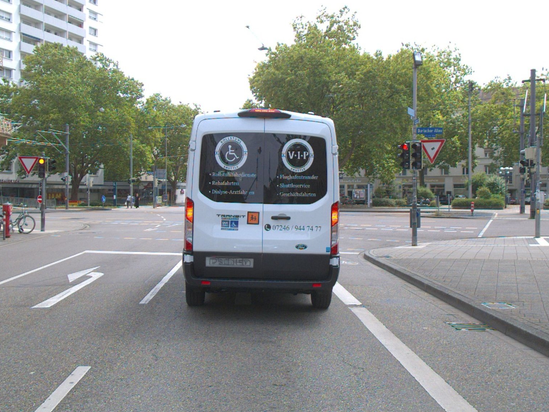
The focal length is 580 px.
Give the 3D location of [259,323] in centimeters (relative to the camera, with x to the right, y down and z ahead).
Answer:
(-18, 135, 700)

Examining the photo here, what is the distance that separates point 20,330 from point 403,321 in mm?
4585

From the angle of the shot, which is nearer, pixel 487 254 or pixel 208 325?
pixel 208 325

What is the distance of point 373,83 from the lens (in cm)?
5752

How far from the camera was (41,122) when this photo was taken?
249ft

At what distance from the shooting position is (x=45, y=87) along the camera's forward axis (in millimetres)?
74308

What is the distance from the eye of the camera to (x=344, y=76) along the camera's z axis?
2247 inches

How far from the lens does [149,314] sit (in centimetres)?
736

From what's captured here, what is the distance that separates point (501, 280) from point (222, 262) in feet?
17.3

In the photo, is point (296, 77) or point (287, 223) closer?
point (287, 223)

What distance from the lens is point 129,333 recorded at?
21.3 feet

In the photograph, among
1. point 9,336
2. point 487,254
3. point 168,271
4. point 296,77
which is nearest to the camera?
point 9,336

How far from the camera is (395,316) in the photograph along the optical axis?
25.0ft

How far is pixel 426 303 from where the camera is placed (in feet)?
28.6

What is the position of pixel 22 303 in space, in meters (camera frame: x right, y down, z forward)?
(-3.68, 1.36, 8.45)

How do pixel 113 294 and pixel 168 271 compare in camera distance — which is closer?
pixel 113 294

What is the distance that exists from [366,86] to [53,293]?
169 feet

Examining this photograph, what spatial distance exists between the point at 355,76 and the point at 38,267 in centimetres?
4904

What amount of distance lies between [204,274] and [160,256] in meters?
8.35

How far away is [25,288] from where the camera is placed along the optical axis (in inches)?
396

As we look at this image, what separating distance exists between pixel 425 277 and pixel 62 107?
7092cm

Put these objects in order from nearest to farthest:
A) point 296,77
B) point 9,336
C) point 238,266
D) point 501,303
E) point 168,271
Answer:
point 9,336 < point 238,266 < point 501,303 < point 168,271 < point 296,77

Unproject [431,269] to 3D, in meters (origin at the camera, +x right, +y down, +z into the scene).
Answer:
(3.09, 1.19, 11.58)
